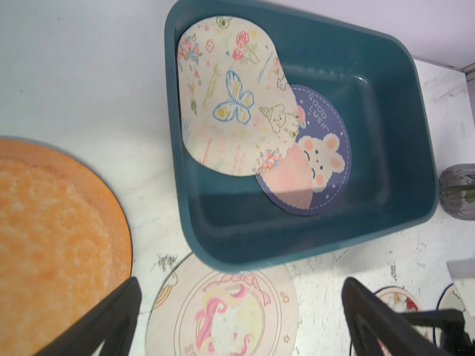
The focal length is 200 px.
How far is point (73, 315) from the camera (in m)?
0.180
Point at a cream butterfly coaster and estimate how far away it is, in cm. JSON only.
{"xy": [232, 102], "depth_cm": 23.6}
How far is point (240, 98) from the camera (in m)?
0.240
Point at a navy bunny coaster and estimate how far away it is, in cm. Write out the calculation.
Pixel: (321, 154)
Endpoints: (289, 212), (330, 103)
Span in the image = sqrt((330 - 289)**2 + (212 - 103)**2) = 116 px
Physical span ~ 17.5 cm
Distance from the camera = focal length * physical span / span in the image = 200 * 17.5 / 116 = 30.2 cm
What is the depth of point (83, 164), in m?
0.202
